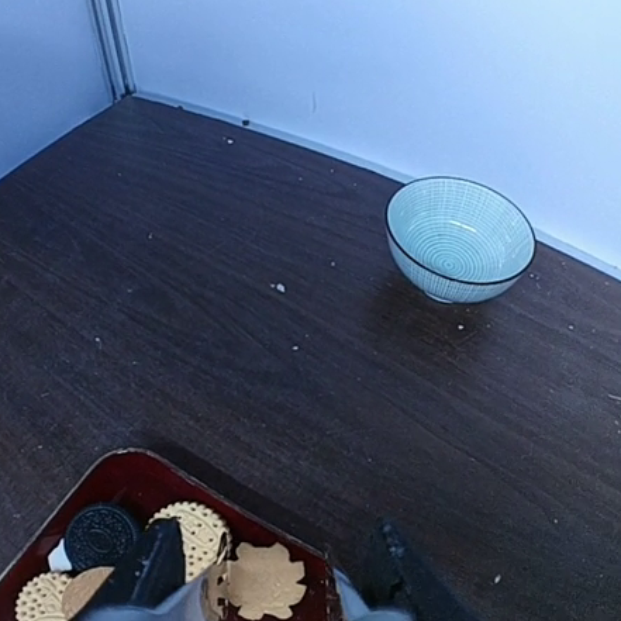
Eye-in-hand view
What direction, left or right, puts the gripper in line with the red tray at [131, 478]?
A: right B: left

B

Lateral shift needed to align the end effector with the pale blue-green ribbed bowl at [462, 241]?
A: 0.15 metres left B: 0.15 metres right

B

The red tray at [131, 478]: still ahead of the fingertips after they advance 0.3 metres in the direction they face?
A: Yes B: No

B

How far forward of the tool tip is the pale blue-green ribbed bowl at [462, 241], along the tool axis?
A: 0.15 metres B: 0.27 metres

B

